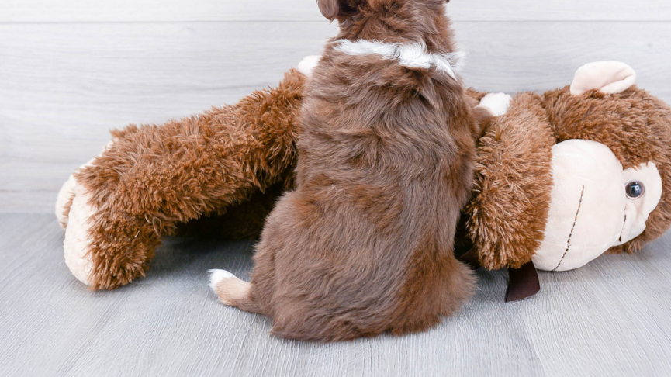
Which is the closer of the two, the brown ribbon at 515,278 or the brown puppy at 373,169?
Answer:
Should be the brown puppy.
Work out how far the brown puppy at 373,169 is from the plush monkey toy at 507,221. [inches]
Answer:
About 4.6 inches, straight-line.
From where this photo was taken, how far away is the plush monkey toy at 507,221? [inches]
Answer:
Around 21.3 inches.
